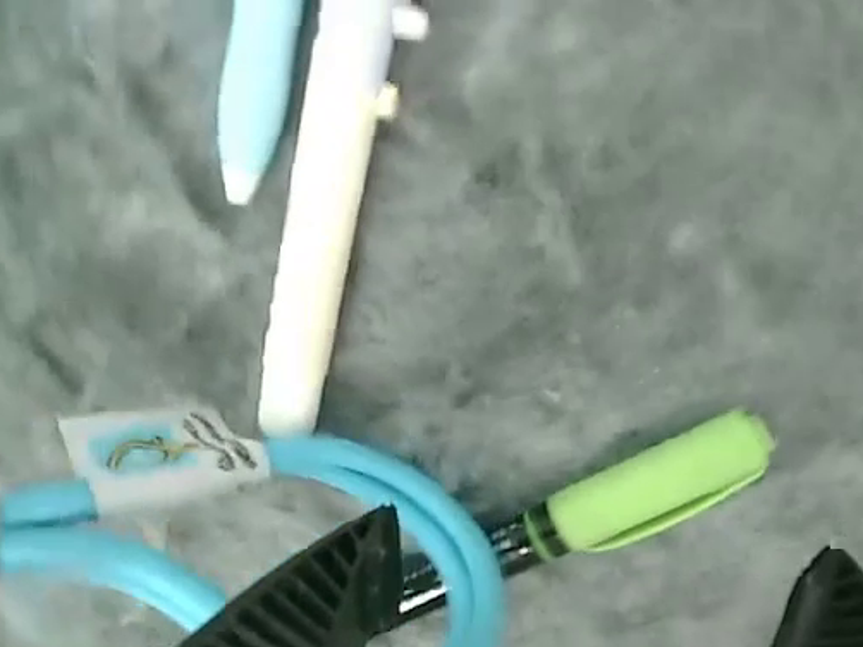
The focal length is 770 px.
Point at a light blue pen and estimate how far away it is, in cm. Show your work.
Pixel: (260, 86)
Edges: (219, 93), (287, 104)
Span in pixels = √((287 - 219)² + (104 - 93)²) = 69 px
Real span ≈ 1.2 cm
Depth = focal length · real span / span in pixels = 770 · 1.2 / 69 = 13.4 cm
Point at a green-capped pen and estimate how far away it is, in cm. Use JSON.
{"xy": [652, 489], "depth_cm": 14.4}
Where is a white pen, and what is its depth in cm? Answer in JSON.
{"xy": [327, 224], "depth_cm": 13.7}
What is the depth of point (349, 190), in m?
0.136
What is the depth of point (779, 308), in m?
0.138
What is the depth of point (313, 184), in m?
0.134
